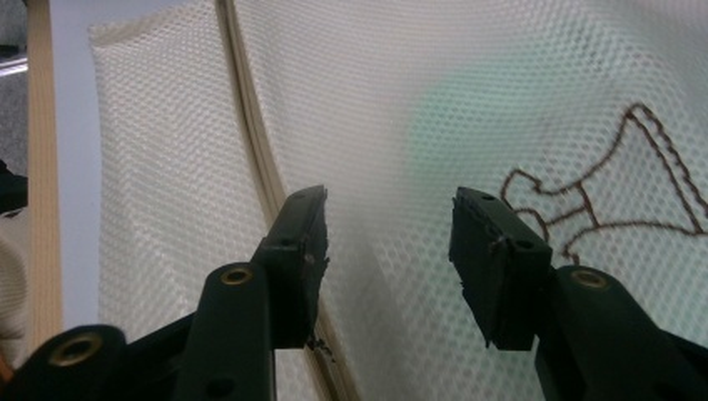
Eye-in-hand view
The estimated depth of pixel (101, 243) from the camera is 16 centimeters.
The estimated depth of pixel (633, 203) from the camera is 14 centimeters.
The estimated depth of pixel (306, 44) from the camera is 20 centimeters.
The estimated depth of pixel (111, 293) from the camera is 15 centimeters.
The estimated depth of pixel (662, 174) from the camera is 14 centimeters.
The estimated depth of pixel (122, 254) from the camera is 15 centimeters.
